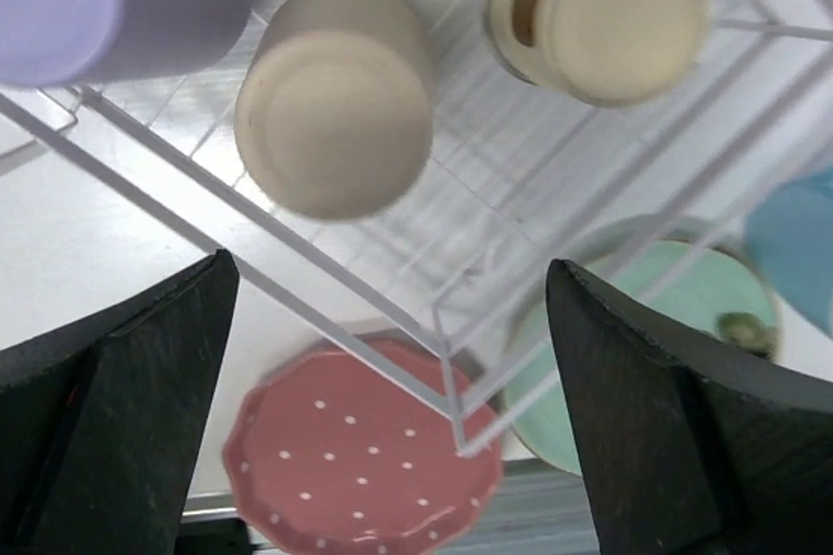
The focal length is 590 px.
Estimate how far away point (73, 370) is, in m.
0.081
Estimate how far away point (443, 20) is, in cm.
33.9
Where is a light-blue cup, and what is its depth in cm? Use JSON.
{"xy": [823, 240], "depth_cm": 32.5}
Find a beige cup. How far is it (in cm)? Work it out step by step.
Position in the image: (333, 107)
Opposite edges: (239, 96), (431, 105)
Size in pixels = sqrt((431 - 239)^2 + (105 - 96)^2) = 192 px
True size: about 5.8 cm
Depth = focal length * true size / size in pixels = 590 * 5.8 / 192 = 17.8 cm
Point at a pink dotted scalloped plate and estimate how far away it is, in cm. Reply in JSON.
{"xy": [344, 466], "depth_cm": 43.2}
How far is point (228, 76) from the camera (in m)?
0.340
